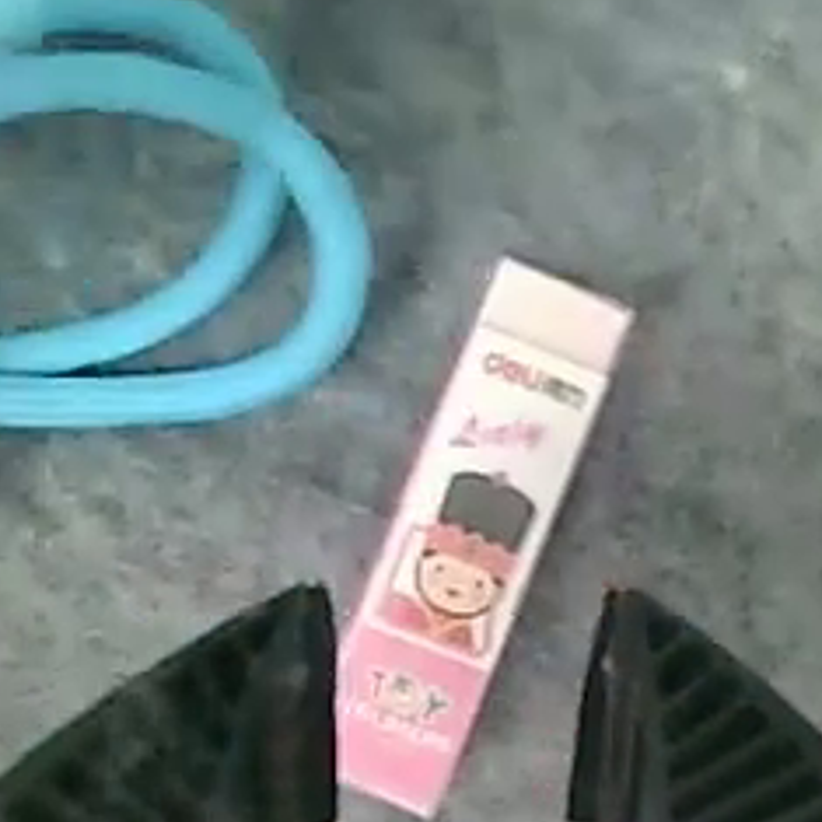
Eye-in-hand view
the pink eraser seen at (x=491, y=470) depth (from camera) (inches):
7
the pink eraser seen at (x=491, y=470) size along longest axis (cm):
6
